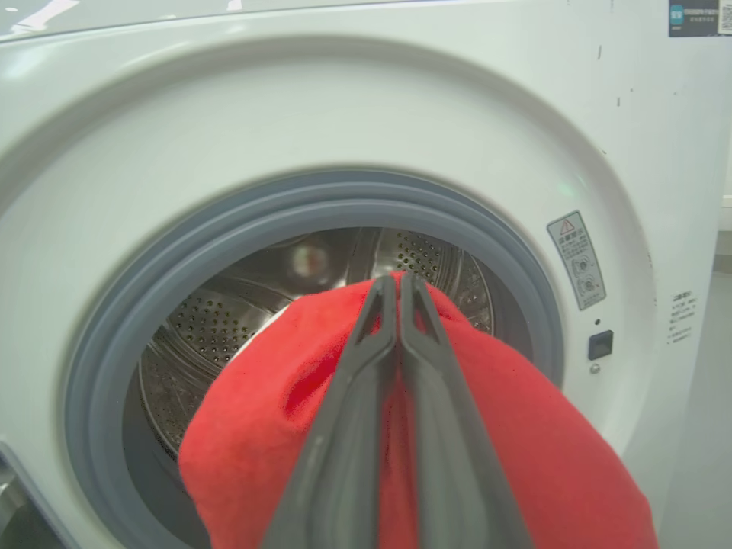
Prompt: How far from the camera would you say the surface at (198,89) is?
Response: 18.1 cm

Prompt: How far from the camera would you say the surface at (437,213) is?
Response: 22.6 cm

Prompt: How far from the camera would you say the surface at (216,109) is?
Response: 18.8 cm

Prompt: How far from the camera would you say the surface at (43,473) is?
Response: 23.8 cm

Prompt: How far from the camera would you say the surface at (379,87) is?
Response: 19.6 cm

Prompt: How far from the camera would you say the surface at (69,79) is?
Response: 16.2 cm

